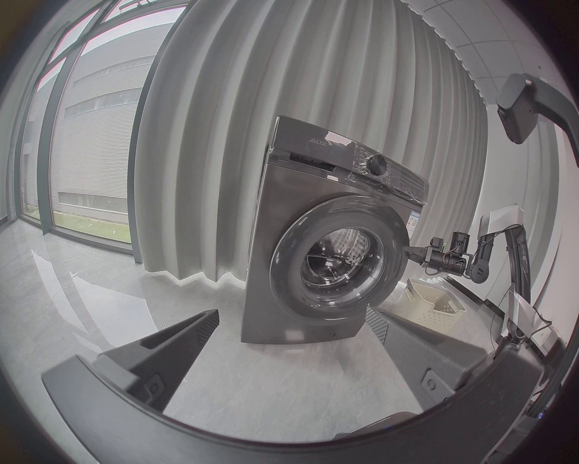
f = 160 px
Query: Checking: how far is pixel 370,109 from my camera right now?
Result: 730 mm
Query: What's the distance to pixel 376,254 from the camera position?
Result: 523 mm
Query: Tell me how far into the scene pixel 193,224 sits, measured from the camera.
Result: 757 mm
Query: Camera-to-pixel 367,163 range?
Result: 383 mm
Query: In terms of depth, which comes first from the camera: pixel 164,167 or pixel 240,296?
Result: pixel 164,167
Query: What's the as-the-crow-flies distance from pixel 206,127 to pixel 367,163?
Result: 711 mm
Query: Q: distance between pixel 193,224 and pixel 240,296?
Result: 486 mm
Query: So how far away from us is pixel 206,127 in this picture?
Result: 603 mm
